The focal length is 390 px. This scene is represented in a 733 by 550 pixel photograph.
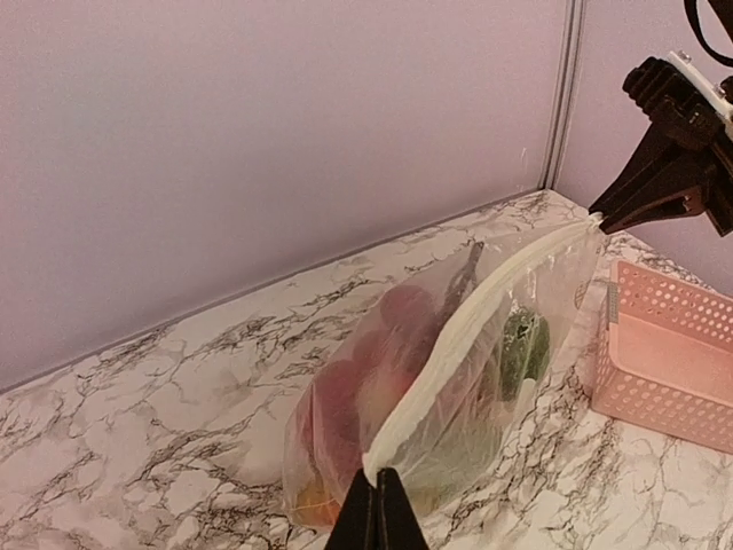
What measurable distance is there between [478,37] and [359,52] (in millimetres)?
229

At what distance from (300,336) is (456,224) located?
35.8 cm

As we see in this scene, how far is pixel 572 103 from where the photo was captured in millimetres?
711

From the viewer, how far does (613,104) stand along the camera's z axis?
633 millimetres

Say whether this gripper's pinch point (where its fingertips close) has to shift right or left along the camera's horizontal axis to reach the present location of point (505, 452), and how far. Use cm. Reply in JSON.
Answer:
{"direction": "right", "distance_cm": 12.8}

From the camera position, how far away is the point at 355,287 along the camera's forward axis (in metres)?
0.538

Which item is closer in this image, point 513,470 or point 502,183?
point 513,470

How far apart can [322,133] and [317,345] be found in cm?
27.8

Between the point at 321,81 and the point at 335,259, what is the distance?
271 millimetres

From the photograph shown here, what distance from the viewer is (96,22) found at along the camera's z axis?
267 mm

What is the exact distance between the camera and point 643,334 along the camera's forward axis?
17.65 inches

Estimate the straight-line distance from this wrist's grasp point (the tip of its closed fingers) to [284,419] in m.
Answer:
0.306

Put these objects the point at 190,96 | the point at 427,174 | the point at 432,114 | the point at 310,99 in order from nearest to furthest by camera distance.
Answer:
the point at 190,96, the point at 310,99, the point at 432,114, the point at 427,174

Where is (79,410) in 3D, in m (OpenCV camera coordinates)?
(-0.355, 0.154, 0.357)

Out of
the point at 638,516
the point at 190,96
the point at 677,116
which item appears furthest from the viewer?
the point at 190,96

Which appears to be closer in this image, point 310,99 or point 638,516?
point 638,516

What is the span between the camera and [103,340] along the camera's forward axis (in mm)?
443

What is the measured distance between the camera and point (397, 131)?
1.815 feet

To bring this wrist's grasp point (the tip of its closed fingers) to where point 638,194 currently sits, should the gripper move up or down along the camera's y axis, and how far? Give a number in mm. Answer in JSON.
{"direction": "up", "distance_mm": 107}

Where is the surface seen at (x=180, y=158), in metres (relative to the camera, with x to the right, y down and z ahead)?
(-0.229, -0.147, 0.404)

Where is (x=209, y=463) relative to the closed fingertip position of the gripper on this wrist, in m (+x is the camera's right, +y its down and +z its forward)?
(-0.162, 0.123, 0.234)

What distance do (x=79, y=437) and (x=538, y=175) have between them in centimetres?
96.1

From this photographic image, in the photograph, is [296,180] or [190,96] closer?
[190,96]

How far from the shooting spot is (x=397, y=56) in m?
0.484

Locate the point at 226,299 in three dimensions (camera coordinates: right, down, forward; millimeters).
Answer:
(-209, 24, 523)

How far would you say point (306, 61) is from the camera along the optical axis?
1.392 ft

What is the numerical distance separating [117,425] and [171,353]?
0.118 meters
